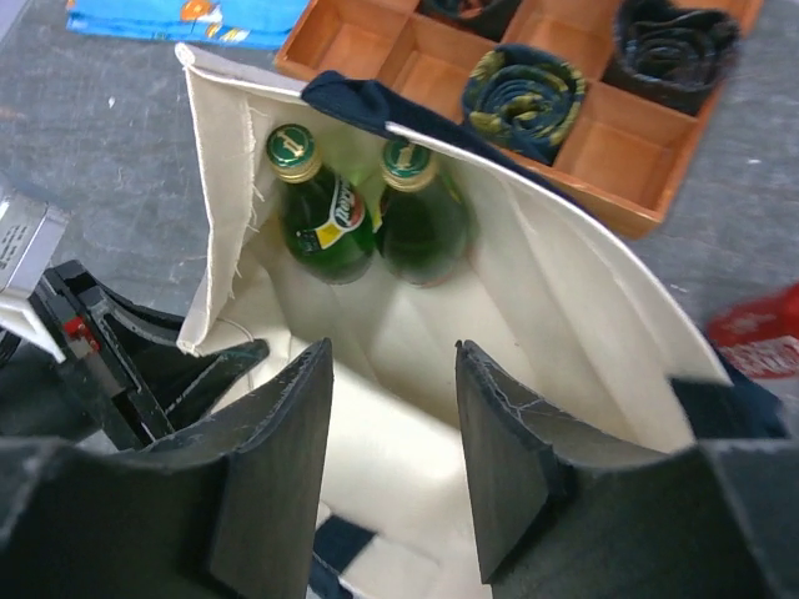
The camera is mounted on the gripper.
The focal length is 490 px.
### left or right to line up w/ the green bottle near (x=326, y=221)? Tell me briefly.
Going by the photo, left.

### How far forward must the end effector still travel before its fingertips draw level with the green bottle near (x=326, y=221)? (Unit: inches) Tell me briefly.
5.6in or so.

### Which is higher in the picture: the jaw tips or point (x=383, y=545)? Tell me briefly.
The jaw tips are higher in the picture.

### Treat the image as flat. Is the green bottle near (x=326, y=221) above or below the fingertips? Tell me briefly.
The green bottle near (x=326, y=221) appears above the fingertips in the image.

